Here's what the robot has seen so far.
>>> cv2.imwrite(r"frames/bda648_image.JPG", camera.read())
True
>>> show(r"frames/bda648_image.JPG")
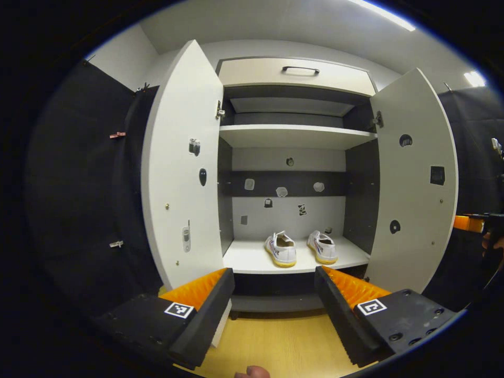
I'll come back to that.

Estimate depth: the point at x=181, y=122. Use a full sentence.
The point at x=181, y=122 appears at a camera distance of 236 mm.
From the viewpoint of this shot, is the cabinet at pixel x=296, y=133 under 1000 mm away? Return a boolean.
true
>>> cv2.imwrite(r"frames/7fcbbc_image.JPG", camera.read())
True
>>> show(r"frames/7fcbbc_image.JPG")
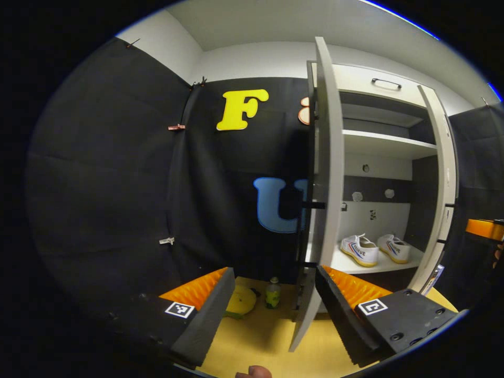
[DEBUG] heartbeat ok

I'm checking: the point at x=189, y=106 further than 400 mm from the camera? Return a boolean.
true
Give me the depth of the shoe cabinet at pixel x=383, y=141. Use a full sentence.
By my estimate, the shoe cabinet at pixel x=383, y=141 is 403 mm from the camera.
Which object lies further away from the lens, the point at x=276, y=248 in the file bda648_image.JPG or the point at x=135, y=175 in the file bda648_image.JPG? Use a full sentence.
Of the point at x=276, y=248 in the file bda648_image.JPG and the point at x=135, y=175 in the file bda648_image.JPG, the one with the larger depth is the point at x=135, y=175 in the file bda648_image.JPG.
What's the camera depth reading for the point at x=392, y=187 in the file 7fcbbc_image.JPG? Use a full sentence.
The camera's distance to the point at x=392, y=187 in the file 7fcbbc_image.JPG comes out to 562 mm.
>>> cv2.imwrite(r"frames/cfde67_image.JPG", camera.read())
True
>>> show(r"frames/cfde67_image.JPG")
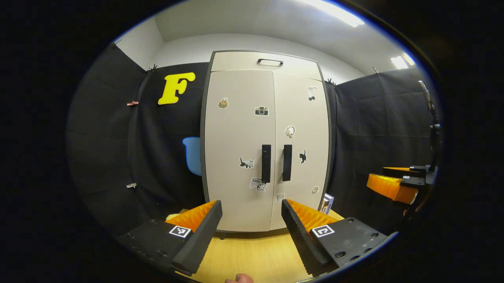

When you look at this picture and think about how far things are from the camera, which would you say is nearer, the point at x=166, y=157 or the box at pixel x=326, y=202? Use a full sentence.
Measured from the camera, the closer of the point at x=166, y=157 and the box at pixel x=326, y=202 is the box at pixel x=326, y=202.
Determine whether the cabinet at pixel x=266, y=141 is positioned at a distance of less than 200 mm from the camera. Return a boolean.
false
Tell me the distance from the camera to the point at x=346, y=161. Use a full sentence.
The depth of the point at x=346, y=161 is 897 mm.
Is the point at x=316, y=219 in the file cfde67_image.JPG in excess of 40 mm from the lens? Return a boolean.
true
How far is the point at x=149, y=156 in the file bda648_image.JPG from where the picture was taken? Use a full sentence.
By my estimate, the point at x=149, y=156 in the file bda648_image.JPG is 171 mm from the camera.
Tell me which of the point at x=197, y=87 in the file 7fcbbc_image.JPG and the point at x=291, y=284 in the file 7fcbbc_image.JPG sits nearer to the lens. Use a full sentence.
Out of the point at x=197, y=87 in the file 7fcbbc_image.JPG and the point at x=291, y=284 in the file 7fcbbc_image.JPG, closest to the camera is the point at x=291, y=284 in the file 7fcbbc_image.JPG.
